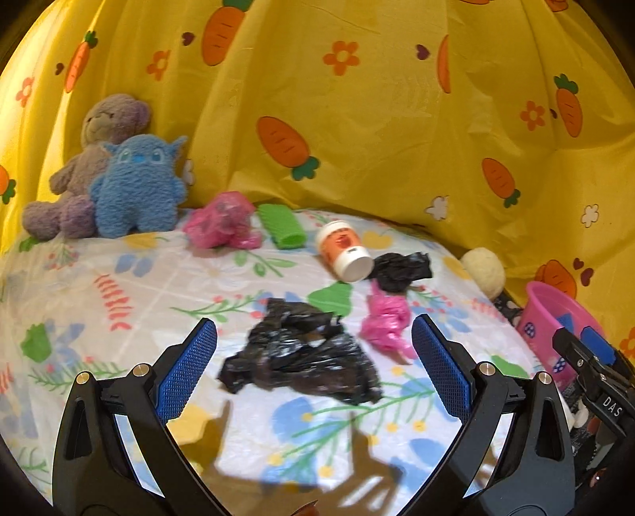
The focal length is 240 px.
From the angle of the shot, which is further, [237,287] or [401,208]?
[401,208]

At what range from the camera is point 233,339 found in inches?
9.13

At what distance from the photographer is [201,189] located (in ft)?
1.408

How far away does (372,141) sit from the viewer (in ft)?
1.375

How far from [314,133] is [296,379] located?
1.487 ft

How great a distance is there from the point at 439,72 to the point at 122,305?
1.994 ft

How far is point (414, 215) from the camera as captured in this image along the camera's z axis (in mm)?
495

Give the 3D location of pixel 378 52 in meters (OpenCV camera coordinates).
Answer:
(0.119, -0.370, 0.321)

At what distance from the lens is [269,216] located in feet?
1.460

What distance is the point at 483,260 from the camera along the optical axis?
18.68 inches

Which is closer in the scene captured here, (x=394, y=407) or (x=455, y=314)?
(x=394, y=407)

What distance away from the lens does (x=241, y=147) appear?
0.424 m

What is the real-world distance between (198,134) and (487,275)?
26.84 inches

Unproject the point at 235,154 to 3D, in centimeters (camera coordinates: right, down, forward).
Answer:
(-14.9, -18.6, 41.3)

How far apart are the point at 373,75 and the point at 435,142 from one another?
0.174 meters

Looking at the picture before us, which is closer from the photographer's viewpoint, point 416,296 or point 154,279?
point 154,279

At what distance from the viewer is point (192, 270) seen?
0.316 meters

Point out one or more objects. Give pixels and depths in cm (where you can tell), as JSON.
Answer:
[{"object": "purple bear", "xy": [91, 159]}, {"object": "floral-covered table", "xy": [130, 274], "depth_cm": 27.3}, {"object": "smaller black bag", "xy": [400, 270], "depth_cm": 32.0}, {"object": "larger black bag", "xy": [302, 353], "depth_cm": 19.3}, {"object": "blue plush", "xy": [134, 187], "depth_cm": 32.0}]
